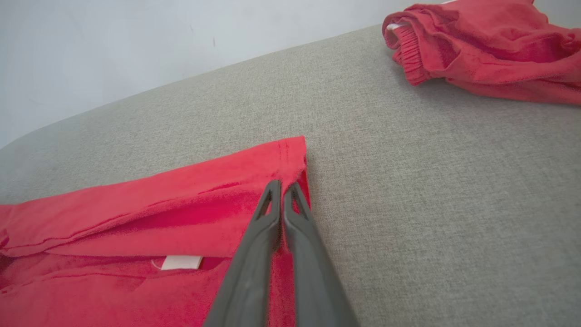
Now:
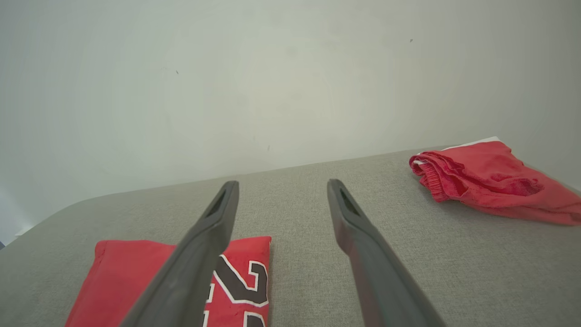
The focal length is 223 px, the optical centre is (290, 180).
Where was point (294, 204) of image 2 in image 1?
[220, 110]
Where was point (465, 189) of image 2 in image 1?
[456, 54]
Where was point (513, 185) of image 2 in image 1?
[532, 46]
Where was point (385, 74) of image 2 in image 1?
out of view
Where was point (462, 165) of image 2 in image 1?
[455, 15]
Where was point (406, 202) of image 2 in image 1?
[368, 91]
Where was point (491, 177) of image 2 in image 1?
[501, 33]
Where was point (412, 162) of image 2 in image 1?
[385, 29]
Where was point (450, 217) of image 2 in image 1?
[428, 107]
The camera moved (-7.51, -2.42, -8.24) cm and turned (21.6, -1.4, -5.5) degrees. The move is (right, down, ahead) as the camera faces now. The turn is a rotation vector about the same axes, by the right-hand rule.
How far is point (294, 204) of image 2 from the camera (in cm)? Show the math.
Same point in image 1: (220, 110)
Lens distortion: small
Without the rotation = (220, 110) rotated by (-21.6, 1.4, 5.5) degrees = (232, 191)
Parallax in x = 232 - 294 = -62 px
Pixels from centre = 232 - 290 = -58 px
Depth = (focal length * move right - pixels from centre * move ahead) / parallax = (223 * (-7.51) - (-58) * (-8.24)) / (-62) = (-1674.73 - 477.92) / (-62) = -2152.65 / (-62) = 34.7 cm
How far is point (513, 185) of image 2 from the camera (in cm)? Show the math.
Same point in image 1: (532, 46)
Lens distortion: too large to triangulate
Depth ≈ 24.5 cm
